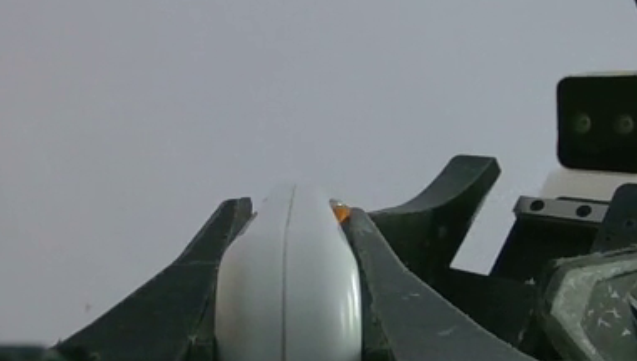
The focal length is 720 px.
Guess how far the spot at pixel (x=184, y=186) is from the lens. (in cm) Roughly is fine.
83 centimetres
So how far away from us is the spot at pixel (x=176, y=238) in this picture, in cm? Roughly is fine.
82 centimetres
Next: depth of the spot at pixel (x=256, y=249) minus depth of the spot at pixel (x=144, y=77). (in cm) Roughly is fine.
-74 centimetres
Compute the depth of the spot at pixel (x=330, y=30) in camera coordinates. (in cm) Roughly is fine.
87 centimetres
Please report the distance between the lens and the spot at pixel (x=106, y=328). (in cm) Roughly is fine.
9 centimetres
